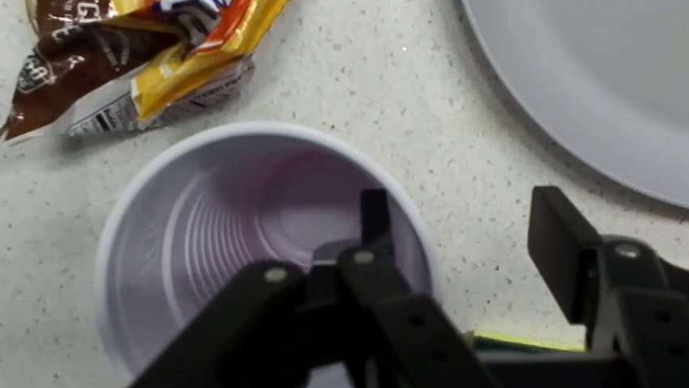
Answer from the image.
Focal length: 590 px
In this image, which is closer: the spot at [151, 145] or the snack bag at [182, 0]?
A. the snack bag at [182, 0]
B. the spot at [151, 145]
A
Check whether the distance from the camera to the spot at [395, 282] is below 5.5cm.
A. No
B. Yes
A
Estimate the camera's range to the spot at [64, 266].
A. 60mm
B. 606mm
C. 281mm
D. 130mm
C
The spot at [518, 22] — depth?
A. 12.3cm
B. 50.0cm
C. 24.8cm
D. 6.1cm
C
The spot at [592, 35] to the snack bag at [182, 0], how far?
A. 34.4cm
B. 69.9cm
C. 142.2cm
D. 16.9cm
D
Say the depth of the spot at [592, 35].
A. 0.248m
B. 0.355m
A
